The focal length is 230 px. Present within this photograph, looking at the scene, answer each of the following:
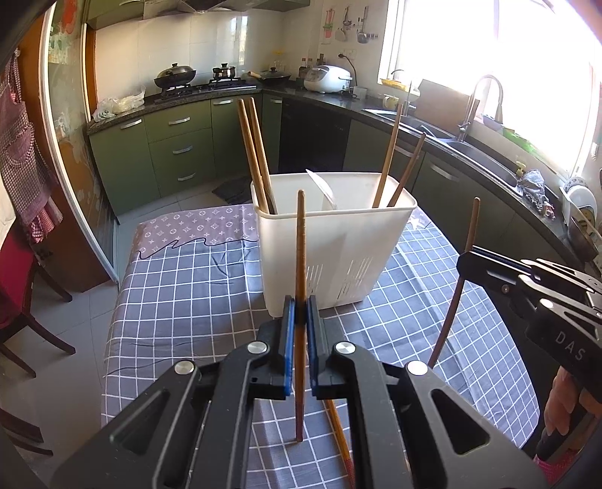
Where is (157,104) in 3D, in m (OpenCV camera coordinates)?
(-0.916, -0.914, 1.075)

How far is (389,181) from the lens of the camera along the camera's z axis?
8.87 inches

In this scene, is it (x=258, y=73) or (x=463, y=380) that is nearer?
(x=463, y=380)

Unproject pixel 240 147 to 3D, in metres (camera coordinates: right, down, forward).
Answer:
(-0.458, -0.778, 1.669)

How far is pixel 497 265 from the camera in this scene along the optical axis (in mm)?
101

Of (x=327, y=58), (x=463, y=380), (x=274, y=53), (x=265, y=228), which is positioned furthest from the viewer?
(x=274, y=53)

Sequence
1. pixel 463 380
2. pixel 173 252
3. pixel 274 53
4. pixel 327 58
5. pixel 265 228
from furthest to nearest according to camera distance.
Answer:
pixel 274 53 > pixel 327 58 > pixel 173 252 > pixel 463 380 > pixel 265 228

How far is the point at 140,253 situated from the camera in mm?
325

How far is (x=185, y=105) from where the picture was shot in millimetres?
1179

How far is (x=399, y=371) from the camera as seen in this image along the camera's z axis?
0.071 metres

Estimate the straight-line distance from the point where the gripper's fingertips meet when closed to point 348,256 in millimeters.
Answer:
99

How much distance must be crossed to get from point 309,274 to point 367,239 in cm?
6.4

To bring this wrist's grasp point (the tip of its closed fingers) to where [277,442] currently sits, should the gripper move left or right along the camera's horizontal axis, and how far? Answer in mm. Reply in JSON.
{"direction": "left", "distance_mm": 22}

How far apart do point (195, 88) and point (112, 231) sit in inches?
47.81

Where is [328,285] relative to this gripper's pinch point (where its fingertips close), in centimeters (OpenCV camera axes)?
(3.1, 0.6, 11.2)

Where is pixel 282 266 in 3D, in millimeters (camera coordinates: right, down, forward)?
(-15, 17, 201)

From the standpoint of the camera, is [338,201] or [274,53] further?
[274,53]

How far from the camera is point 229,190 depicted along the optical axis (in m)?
1.756

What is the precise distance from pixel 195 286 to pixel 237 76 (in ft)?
6.799

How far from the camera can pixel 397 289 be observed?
31.9 centimetres

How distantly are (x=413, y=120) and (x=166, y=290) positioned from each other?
1.331m

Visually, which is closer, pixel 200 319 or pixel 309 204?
pixel 309 204

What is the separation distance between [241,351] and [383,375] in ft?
0.165

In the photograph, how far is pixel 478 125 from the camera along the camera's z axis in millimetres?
851

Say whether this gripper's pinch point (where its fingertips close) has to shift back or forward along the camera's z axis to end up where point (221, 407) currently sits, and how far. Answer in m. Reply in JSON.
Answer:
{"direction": "back", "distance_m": 0.080}

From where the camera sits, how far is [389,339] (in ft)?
0.855

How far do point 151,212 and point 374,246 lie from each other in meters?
1.795
